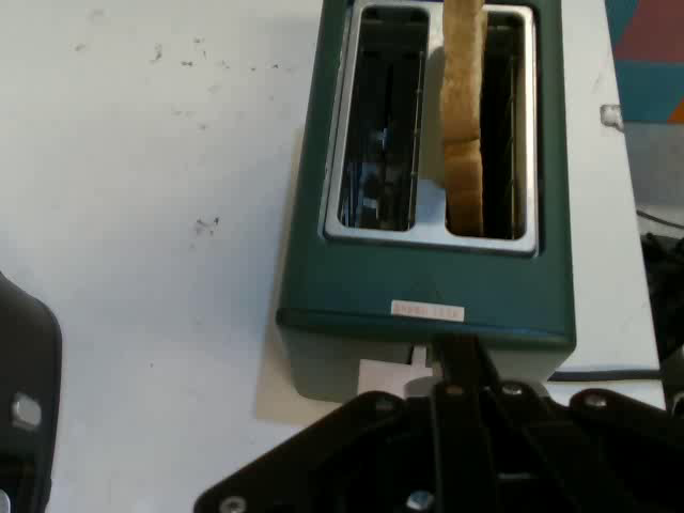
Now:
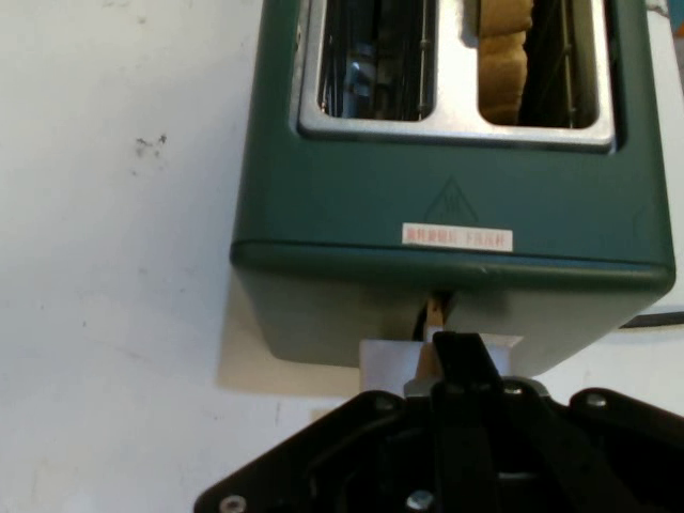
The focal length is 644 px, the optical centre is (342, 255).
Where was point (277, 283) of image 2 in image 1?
[307, 338]
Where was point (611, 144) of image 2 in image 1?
[535, 250]
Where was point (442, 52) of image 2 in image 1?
[423, 185]
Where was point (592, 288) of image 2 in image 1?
[518, 347]
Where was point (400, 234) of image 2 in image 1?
[390, 307]
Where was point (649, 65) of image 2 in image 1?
[565, 196]
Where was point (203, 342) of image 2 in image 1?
[243, 384]
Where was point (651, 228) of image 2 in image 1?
[559, 308]
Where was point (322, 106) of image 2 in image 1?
[340, 219]
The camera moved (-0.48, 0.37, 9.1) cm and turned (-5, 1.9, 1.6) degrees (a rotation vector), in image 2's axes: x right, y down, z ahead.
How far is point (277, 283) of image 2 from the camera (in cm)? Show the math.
Match in image 1: (307, 338)
Lens distortion: small
Corrected for the turn = (307, 338) rotated by (5, -1.9, -1.6) degrees = (287, 283)
Shift in x = 287 - 277 = 10 px
Pixels from centre = 287 - 342 = -55 px
Depth = (focal length × move right - pixels from centre × move ahead) / shift = (644 × (-0.48) - (-55) × 9.1) / 10 = (-309.12 - (-500.5)) / 10 = 191.38 / 10 = 19.1 cm
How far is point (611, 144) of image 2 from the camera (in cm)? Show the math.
Match in image 1: (535, 250)
Lens distortion: small
Corrected for the turn = (535, 250) rotated by (5, -1.9, -1.6) degrees = (512, 189)
Shift in x = 512 - 611 = -99 px
Pixels from centre = 512 - 342 = 170 px
Depth = (focal length × move right - pixels from centre × move ahead) / shift = (644 × (-0.48) - 170 × 9.1) / (-99) = (-309.12 - 1547) / (-99) = -1856.12 / (-99) = 18.7 cm
